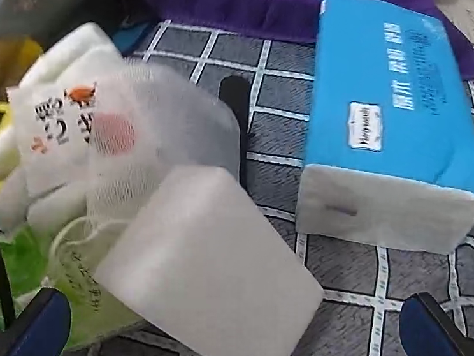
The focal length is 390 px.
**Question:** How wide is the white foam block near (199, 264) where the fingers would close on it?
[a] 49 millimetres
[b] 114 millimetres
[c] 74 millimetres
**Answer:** a

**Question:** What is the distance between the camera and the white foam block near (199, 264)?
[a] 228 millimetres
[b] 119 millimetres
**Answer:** b

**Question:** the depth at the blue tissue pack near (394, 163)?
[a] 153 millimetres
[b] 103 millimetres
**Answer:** a

